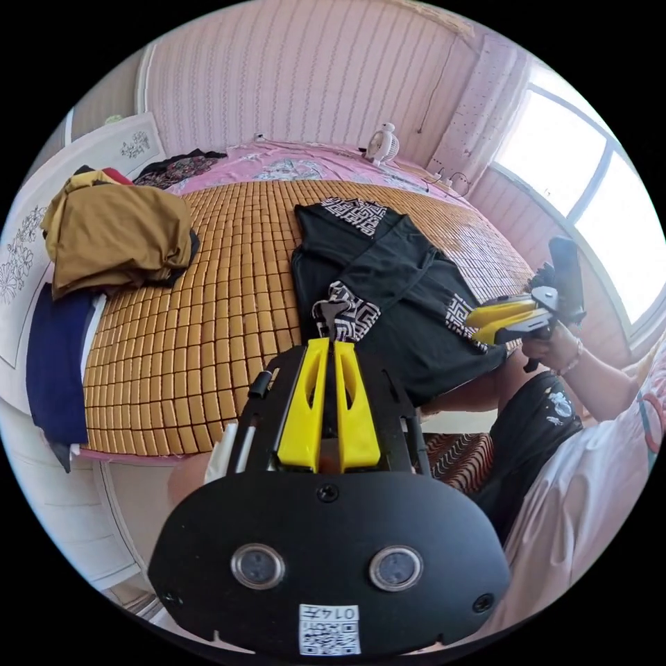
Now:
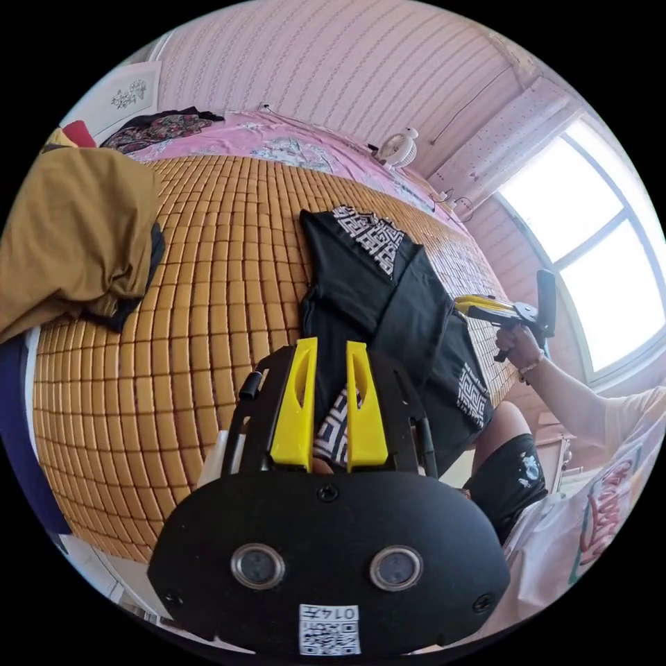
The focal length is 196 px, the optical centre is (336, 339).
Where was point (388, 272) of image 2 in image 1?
[370, 234]
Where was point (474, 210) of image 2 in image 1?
[476, 185]
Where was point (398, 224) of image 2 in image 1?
[382, 203]
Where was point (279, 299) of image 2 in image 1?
[275, 259]
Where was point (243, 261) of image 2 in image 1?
[252, 243]
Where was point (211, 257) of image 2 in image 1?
[230, 244]
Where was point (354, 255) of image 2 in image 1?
[339, 226]
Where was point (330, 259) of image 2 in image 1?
[315, 232]
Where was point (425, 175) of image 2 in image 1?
[422, 164]
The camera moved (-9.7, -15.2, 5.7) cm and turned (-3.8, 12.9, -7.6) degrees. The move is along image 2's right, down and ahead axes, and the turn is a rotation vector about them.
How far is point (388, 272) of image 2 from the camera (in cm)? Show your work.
In image 1: (370, 234)
Lens distortion: too large to triangulate
Estimated depth ≈ 40.5 cm
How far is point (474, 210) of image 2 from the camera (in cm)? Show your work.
In image 1: (476, 185)
Lens distortion: too large to triangulate
Estimated depth ≈ 132.2 cm
